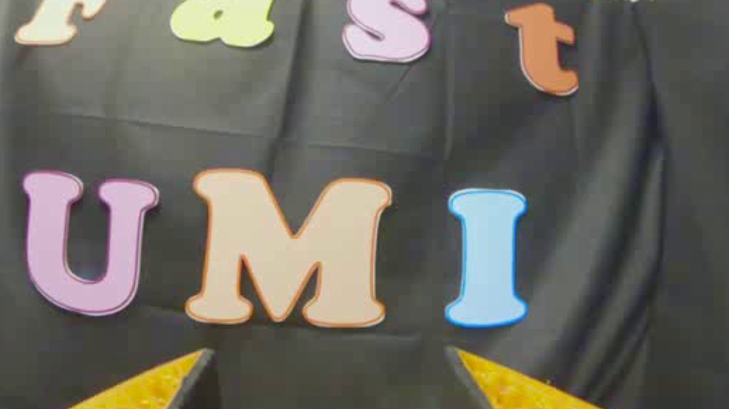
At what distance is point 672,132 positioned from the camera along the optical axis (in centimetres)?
87.5

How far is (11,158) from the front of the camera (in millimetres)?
745

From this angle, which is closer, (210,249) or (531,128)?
(210,249)

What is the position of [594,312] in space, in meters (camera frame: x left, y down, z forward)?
(-0.471, 0.259, 0.839)

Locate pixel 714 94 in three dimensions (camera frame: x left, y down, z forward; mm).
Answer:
(-751, -251, 747)

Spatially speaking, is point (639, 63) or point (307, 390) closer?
point (307, 390)

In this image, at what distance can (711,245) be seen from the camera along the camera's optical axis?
734mm

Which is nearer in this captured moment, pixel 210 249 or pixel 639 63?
pixel 210 249

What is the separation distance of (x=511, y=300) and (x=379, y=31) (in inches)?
26.44

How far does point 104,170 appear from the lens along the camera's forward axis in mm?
779

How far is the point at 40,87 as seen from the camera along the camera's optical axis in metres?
0.78

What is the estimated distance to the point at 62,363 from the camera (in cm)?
70.6

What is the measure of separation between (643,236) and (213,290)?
881 millimetres

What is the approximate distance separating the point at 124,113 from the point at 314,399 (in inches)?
28.37

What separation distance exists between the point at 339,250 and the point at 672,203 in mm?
732

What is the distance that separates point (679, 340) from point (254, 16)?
118.4cm

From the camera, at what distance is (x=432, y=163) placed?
0.86 m

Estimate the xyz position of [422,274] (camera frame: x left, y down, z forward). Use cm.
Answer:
(-10.7, 14.8, 83.1)

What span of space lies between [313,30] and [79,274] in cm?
72.7

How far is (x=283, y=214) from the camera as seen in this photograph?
811 mm

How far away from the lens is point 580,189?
2.941 feet
